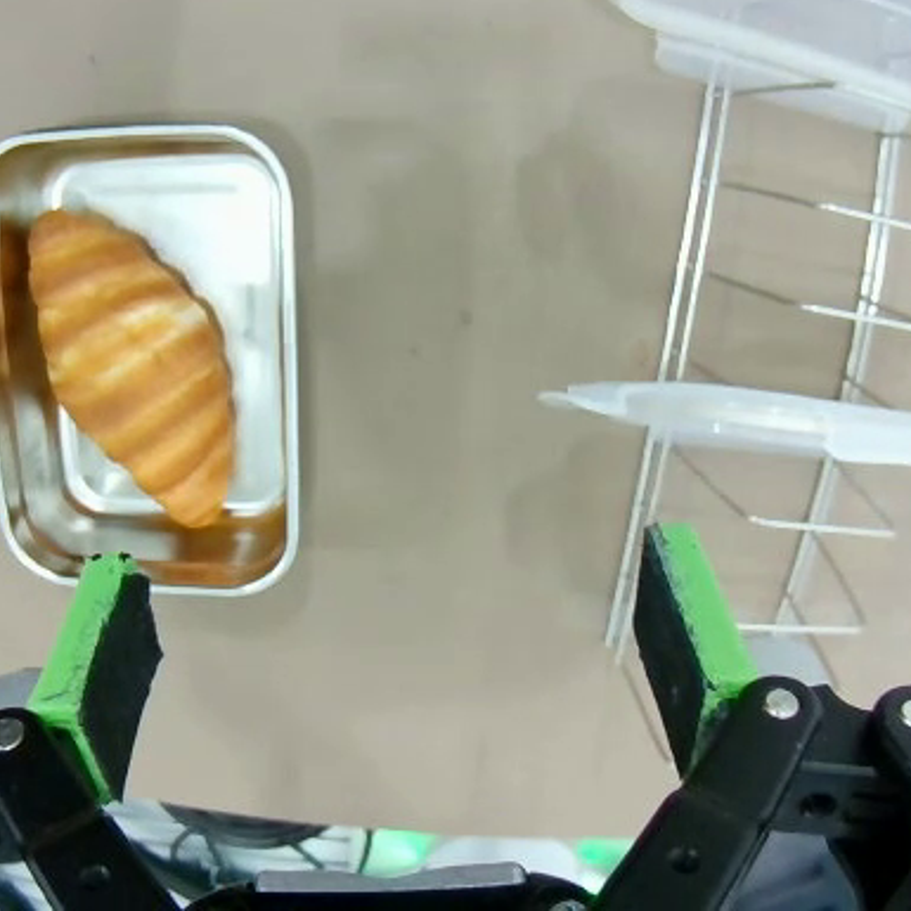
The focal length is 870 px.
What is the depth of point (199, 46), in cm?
33.7
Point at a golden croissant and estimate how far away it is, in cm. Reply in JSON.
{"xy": [133, 349], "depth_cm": 32.7}
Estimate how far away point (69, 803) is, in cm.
8.0
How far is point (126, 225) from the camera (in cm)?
35.7
